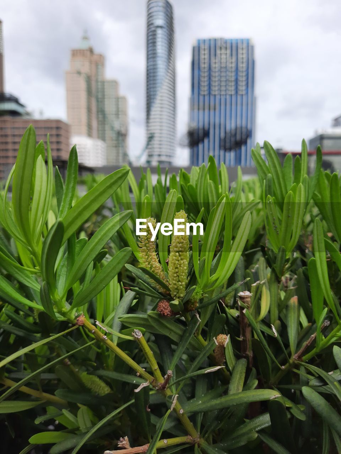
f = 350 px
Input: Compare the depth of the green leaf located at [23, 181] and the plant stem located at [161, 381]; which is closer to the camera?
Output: The closer one is the green leaf.
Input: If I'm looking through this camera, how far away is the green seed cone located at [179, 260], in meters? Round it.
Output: About 0.16m from the camera.
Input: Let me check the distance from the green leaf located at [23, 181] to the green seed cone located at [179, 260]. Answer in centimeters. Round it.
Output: They're about 8cm apart.
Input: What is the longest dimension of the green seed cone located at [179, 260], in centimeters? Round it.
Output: 4cm, roughly.
